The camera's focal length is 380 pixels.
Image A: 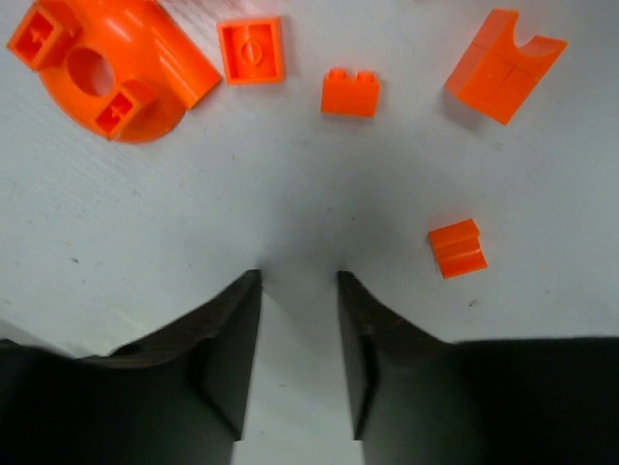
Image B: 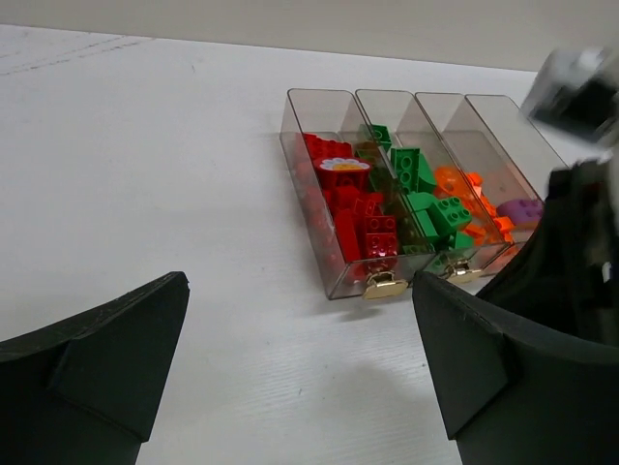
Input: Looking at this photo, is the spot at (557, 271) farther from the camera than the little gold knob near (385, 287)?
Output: no
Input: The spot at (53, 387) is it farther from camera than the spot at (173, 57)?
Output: no
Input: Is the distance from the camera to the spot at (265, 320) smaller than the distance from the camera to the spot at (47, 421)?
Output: no
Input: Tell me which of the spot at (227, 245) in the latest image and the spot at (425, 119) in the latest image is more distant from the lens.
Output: The spot at (425, 119) in the latest image is further.
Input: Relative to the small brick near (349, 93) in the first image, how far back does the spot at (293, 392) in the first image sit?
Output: Close to 8.4 cm.
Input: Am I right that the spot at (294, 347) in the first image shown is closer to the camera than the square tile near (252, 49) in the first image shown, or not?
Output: no
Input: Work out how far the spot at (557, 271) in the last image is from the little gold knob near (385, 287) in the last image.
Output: roughly 14.0 cm
